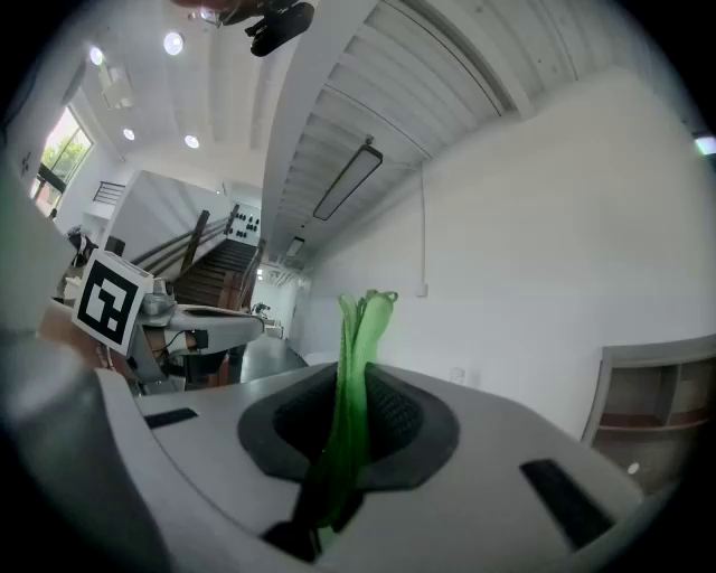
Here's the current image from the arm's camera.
The 3D distance between the point at x=408, y=390 and the point at x=312, y=297 comes to 11.2 feet.
The camera depth at the point at x=227, y=202 is 12.1 feet.
The distance from the camera to the point at x=213, y=287 is 10.8 feet.
Comparing the point at x=299, y=279 with the point at x=473, y=207, the object at greater depth is the point at x=299, y=279.
The segment joining the point at x=299, y=279 and the point at x=213, y=287 has a length of 7.4 feet.
Seen from the camera, the point at x=408, y=390 lies at a depth of 0.2 feet.
The camera depth at the point at x=312, y=297 is 11.0 feet.
